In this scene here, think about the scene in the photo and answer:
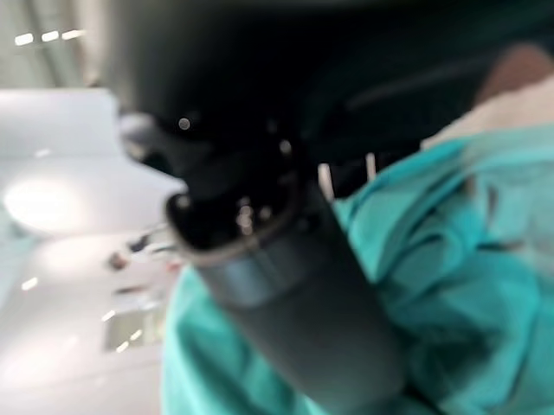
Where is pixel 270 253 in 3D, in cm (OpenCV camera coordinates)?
(-0.2, 0.9, 6.3)

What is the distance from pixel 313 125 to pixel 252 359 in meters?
0.105

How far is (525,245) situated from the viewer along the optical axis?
0.112m

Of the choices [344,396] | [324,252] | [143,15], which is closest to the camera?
[143,15]

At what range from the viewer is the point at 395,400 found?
0.105 m

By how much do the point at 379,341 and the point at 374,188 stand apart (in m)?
0.078

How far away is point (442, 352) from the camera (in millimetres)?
105

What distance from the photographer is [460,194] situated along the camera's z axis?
120 mm

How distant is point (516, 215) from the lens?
0.384 feet

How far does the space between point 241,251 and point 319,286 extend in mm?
24

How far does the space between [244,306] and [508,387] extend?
105mm

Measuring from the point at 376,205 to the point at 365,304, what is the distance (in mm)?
64

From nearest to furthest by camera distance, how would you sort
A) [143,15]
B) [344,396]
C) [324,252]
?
[143,15] → [324,252] → [344,396]

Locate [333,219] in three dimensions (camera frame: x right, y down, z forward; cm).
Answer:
(1.5, 0.1, 6.9)

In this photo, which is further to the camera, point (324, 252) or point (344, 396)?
point (344, 396)

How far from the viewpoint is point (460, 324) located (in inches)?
4.14

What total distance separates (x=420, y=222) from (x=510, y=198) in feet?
0.144

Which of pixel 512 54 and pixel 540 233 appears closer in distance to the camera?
pixel 512 54

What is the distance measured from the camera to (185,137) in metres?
0.058

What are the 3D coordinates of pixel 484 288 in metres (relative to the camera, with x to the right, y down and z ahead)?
(0.085, 0.030, 0.108)

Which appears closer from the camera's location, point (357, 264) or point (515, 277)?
point (357, 264)

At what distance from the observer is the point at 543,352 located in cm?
9.7

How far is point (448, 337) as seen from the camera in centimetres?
10.6
